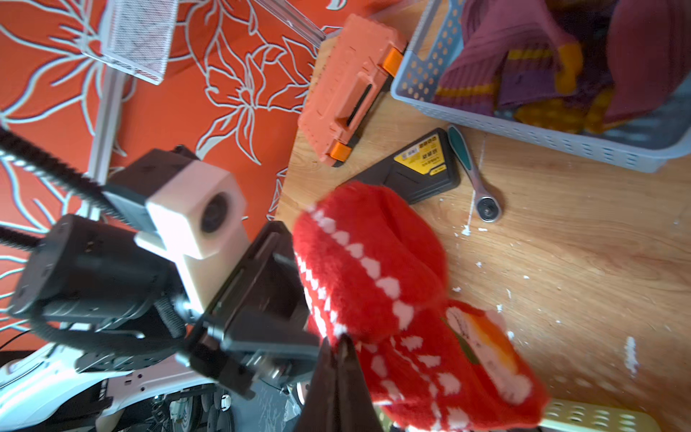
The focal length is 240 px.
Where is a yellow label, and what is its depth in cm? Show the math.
Position in the image: (423, 156)
Endpoints: (415, 145), (428, 172)
Apparent size = √((428 - 415)² + (172 - 145)²) = 30 px
True size ≈ 5.0 cm
Depth = focal length · true size / apparent size = 240 · 5.0 / 30 = 40.0 cm
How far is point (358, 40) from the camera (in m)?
0.497
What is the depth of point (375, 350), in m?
0.084
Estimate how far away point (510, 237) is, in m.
0.299
